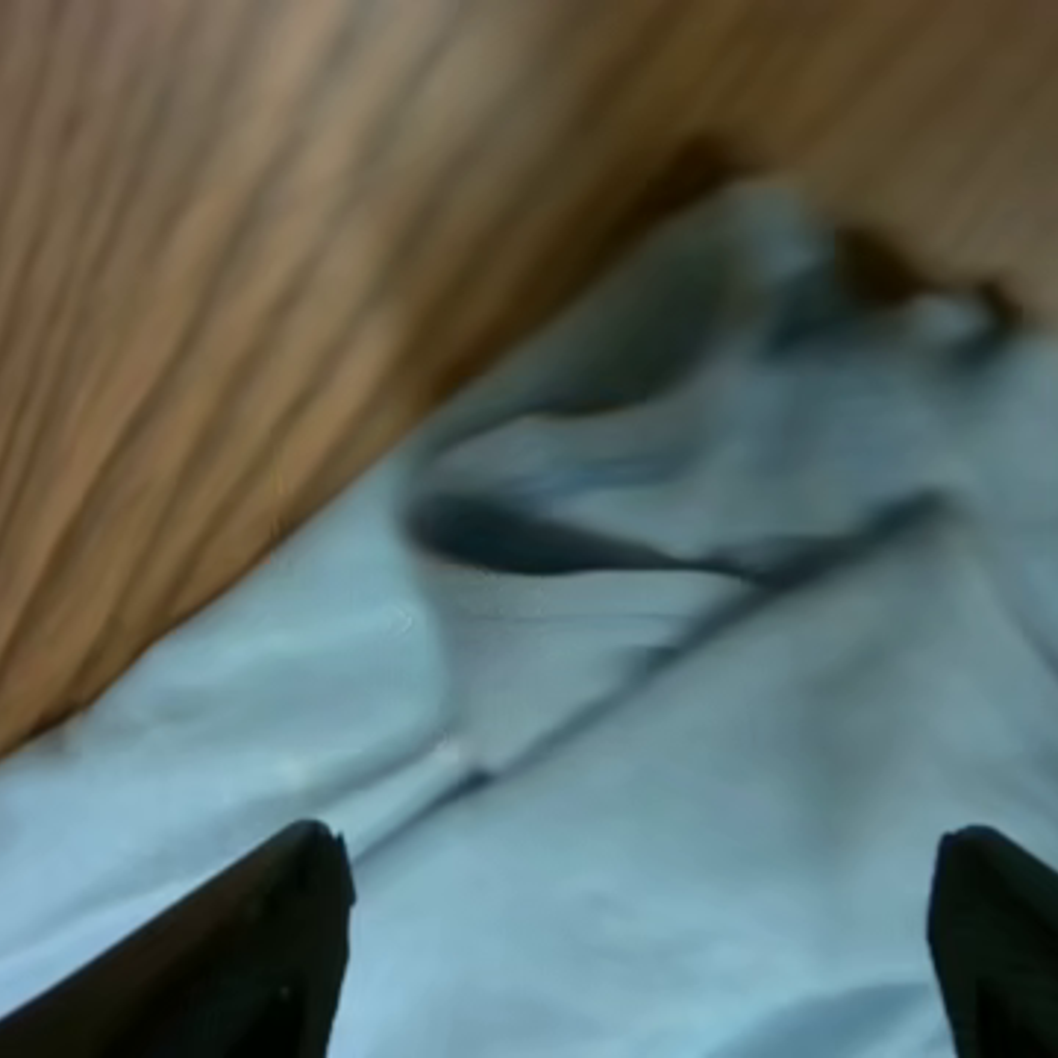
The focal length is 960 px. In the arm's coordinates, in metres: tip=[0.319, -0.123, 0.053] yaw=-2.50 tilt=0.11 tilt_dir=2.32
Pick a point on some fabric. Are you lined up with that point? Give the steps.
Fabric: at (753, 612)
Where the gripper would land: (635, 547)
Offset right in the picture ≈ 0.019 m
Offset up in the picture ≈ -0.011 m
Picture right, in the arm's axes = (cos(yaw), sin(yaw)) = (cos(-2.50), sin(-2.50)) = (-0.801, -0.598)
Picture up, in the arm's axes = (-sin(yaw), cos(yaw)) = (0.598, -0.801)
Move = offset right × picture right + offset up × picture up = 0.019 × (-0.801, -0.598) + (-0.011) × (0.598, -0.801) = (-0.022, -0.003) m
Goal = tip + move = (0.319, -0.123) + (-0.022, -0.003) = (0.297, -0.126) m
Length of the move = √((-0.022)² + (-0.003)²) = 0.022 m
Lined up (within 0.02 m)? 0.022 ≥ 0.02, so no
